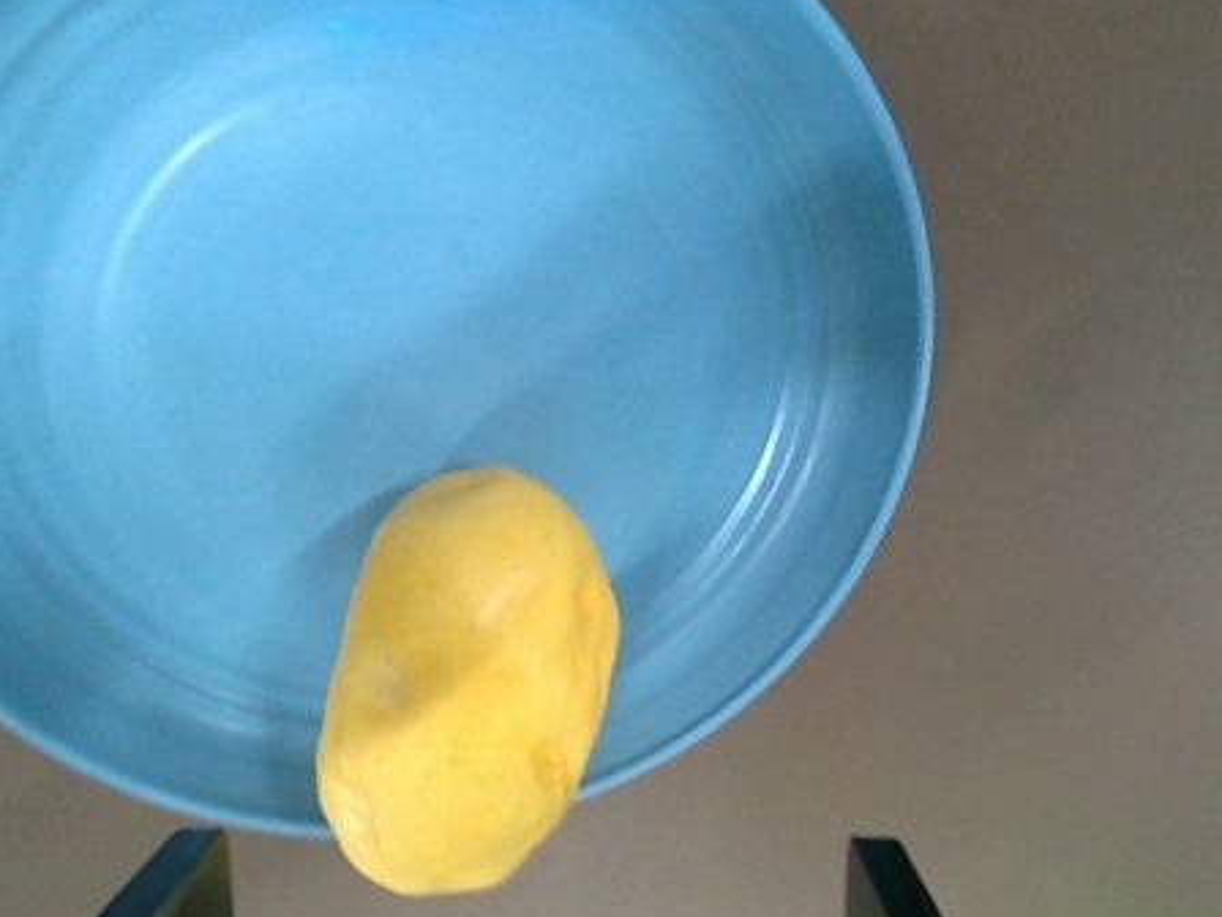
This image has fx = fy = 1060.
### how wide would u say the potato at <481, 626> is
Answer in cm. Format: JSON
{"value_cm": 4.9}

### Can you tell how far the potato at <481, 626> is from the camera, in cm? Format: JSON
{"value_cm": 18.3}

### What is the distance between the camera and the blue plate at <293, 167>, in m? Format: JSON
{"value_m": 0.186}

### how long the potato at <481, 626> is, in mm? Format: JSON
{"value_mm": 81}

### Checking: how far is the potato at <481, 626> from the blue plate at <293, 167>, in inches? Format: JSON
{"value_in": 3.4}

